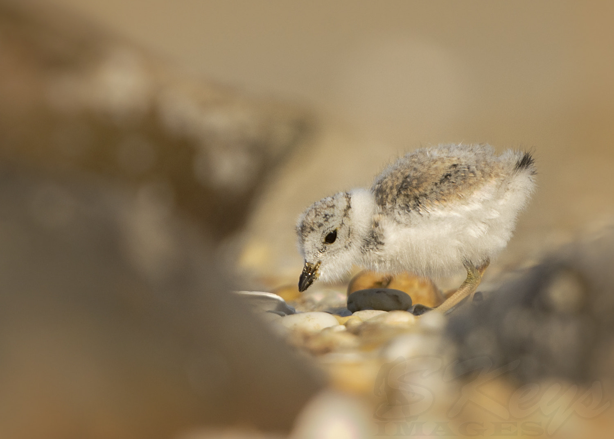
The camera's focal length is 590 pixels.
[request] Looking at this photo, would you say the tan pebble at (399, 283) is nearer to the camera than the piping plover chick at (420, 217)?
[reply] No
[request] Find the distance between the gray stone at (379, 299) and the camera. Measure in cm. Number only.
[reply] 14.5
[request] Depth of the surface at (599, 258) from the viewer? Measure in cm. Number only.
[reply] 9.0
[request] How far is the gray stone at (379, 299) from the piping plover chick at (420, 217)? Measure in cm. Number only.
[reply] 2.5
